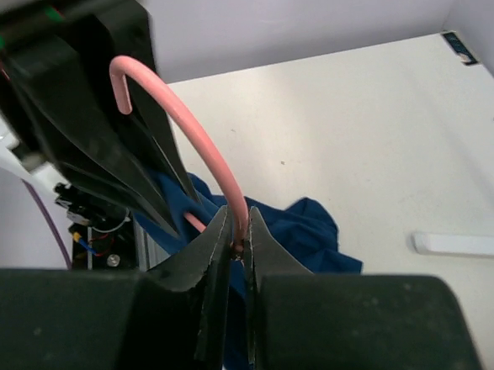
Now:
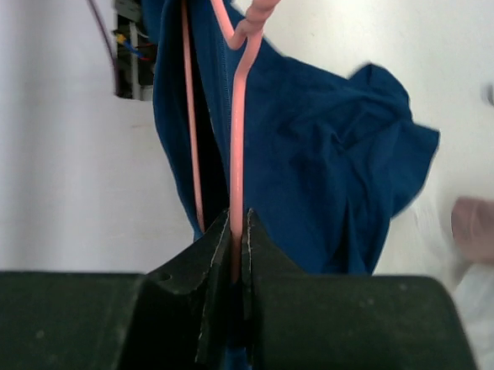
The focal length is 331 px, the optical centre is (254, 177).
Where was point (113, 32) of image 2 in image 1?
[68, 230]
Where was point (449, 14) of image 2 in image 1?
[364, 176]
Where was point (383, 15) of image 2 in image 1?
[310, 183]
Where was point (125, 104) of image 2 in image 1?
hidden
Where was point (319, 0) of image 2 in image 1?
[254, 177]
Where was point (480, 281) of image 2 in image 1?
out of view
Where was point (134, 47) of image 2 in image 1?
[89, 243]
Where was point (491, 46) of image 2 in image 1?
[404, 199]
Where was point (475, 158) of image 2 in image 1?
hidden
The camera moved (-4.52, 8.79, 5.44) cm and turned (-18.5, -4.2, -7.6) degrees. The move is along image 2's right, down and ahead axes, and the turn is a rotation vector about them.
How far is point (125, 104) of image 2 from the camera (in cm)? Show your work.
In image 1: hidden, so can't triangulate
Estimated depth: about 48.2 cm
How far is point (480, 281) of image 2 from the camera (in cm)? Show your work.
In image 1: out of view, so can't triangulate
Estimated depth: about 34.0 cm
